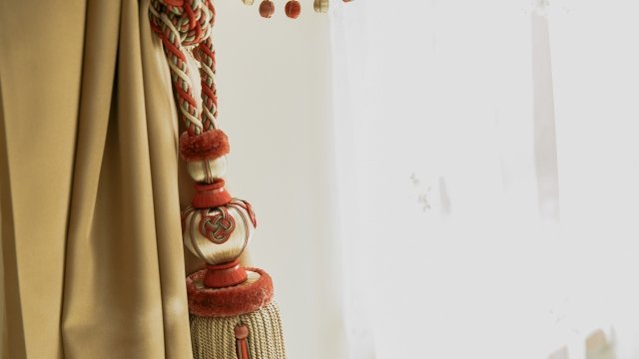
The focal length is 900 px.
Query: Tell me the distance from the camera to the red bead seen at [225, 275].
Result: About 81.1 centimetres from the camera.
Query: what depth is the point at [92, 58] at
Result: The camera is 75.5 centimetres from the point at [92, 58].
Query: Tell me how far it is between the round bead seen at [218, 231] and the coral velvet trim seen at [229, 296].
Result: That's roughly 5.8 centimetres.
Query: I want to know how far the point at [542, 306] is from the camera.
Result: About 101.8 centimetres.
Query: What's the range from the camera to the round bead seen at [218, 231]?
Result: 79.3 centimetres.
Query: Taking 30 centimetres as the threshold, is the coral velvet trim seen at [229, 296] beyond it from the camera? Reply YES or NO.
Result: YES
Query: From this vantage point, how far off is the point at [617, 213]?
Result: Somewhere near 97.6 centimetres.
Query: Compute the depth of the point at [570, 307] in camera coordinates.
Result: Roughly 101.0 centimetres.
